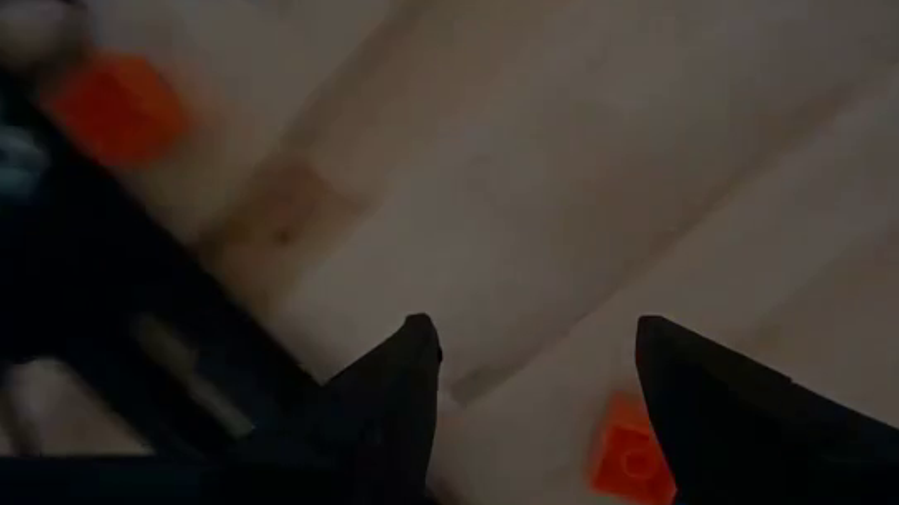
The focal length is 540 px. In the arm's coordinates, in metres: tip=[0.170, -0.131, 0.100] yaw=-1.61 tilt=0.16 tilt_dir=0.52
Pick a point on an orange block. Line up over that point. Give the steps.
Orange block: at (633, 454)
Spot straight below the gripper: (543, 234)
Gap right in the image ≈ 0.036 m
Gap up in the image ≈ -0.084 m
Image right, in the arm's axes = (cos(yaw), sin(yaw)) = (cos(-1.61), sin(-1.61)) = (-0.039, -0.999)
Image up, in the arm's axes = (-sin(yaw), cos(yaw)) = (0.999, -0.039)
Move = gap right × image right + gap up × image up = 0.036 × (-0.039, -0.999) + (-0.084) × (0.999, -0.039) = (-0.085, -0.033) m
New position = tip + move = (0.170, -0.131) + (-0.085, -0.033) = (0.085, -0.164) m
Length of the move = √((-0.085)² + (-0.033)²) = 0.091 m
Lined up before moving (within 0.02 m)? 0.091 ≥ 0.02, so no
